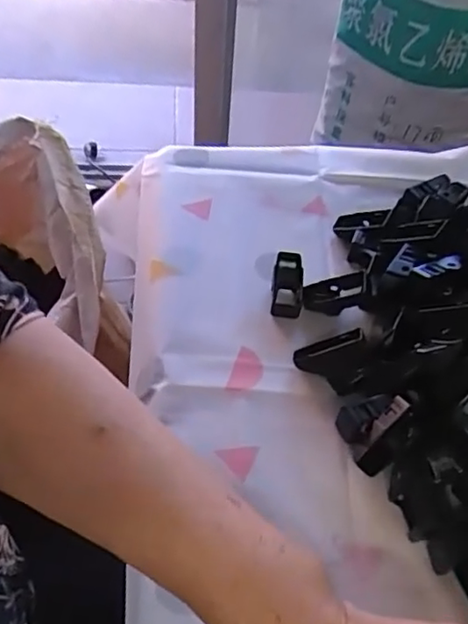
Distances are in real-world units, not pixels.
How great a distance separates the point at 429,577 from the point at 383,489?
0.057 metres

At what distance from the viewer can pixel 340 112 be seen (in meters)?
1.082

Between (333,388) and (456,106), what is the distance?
725 mm

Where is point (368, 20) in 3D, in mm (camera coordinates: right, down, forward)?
(209, -450, 954)

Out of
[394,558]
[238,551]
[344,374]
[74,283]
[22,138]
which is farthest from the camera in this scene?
[22,138]

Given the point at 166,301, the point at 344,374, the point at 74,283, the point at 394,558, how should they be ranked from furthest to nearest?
the point at 74,283, the point at 166,301, the point at 344,374, the point at 394,558

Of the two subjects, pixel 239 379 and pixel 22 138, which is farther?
pixel 22 138

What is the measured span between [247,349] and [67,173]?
0.768ft

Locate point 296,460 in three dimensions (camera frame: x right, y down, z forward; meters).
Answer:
(0.040, 0.094, 0.377)

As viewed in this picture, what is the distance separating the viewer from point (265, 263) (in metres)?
0.478

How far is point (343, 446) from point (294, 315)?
10.9 centimetres

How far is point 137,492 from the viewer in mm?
255

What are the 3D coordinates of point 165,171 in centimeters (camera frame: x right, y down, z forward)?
(-5.9, -12.2, 53.7)

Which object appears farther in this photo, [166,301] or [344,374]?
[166,301]

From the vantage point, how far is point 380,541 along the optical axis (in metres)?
0.349

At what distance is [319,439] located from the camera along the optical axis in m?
0.386

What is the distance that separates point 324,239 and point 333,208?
1.72 inches

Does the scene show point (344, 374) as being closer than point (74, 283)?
Yes

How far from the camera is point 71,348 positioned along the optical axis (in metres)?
0.298

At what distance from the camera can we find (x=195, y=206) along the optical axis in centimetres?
51.3

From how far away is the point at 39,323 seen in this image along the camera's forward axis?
0.295m

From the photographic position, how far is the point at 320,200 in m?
0.535

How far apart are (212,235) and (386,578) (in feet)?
0.948
